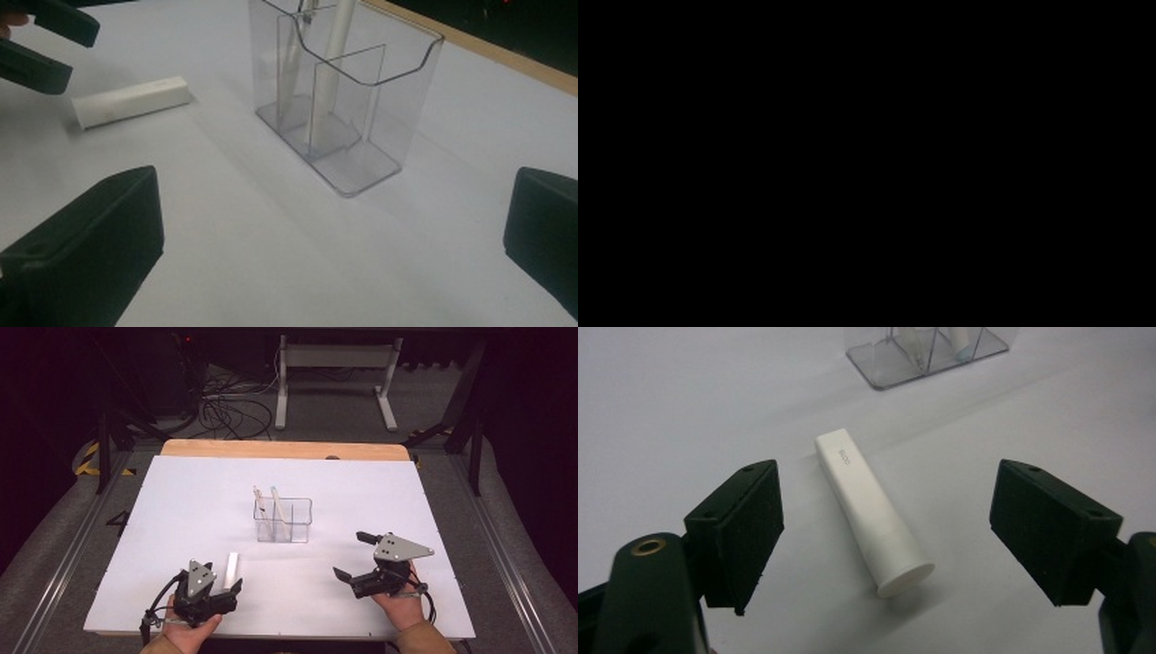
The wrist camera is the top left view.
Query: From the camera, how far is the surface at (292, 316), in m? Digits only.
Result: 0.179
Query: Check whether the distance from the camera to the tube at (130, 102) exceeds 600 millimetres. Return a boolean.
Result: False
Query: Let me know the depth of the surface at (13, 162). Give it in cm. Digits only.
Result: 25.4
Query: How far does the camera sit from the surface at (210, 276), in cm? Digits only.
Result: 19.4
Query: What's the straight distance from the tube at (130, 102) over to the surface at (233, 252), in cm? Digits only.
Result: 16.3
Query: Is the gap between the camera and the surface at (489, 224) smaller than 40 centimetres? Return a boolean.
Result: True
